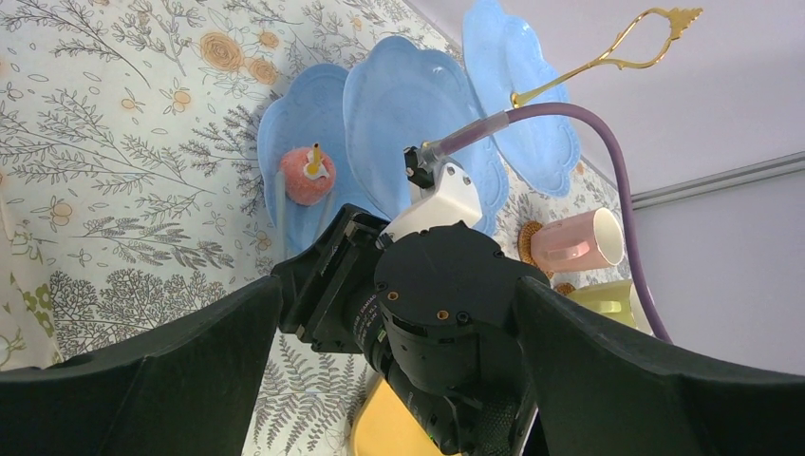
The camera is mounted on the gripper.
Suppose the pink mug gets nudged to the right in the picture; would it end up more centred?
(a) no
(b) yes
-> a
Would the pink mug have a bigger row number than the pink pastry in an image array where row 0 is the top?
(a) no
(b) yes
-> b
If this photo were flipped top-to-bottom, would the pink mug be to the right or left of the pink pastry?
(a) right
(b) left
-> a
